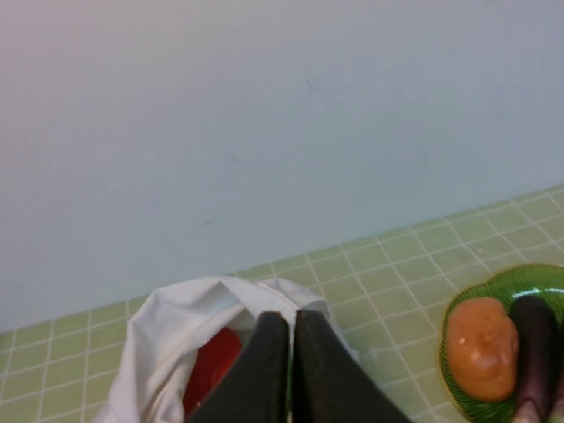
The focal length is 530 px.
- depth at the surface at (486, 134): 0.661 m
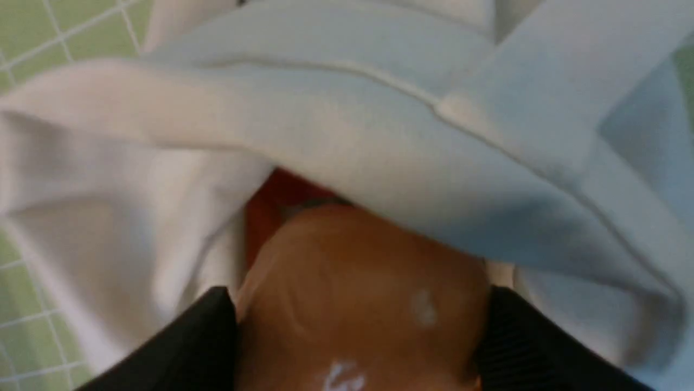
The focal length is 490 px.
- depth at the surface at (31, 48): 0.295 m
